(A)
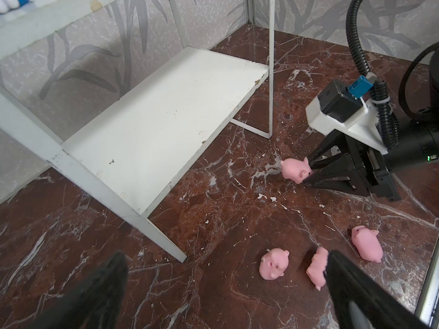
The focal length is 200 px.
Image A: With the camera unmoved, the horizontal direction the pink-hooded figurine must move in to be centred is left.
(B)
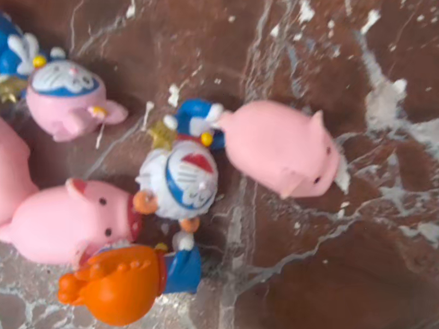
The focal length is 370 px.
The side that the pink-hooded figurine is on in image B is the left.
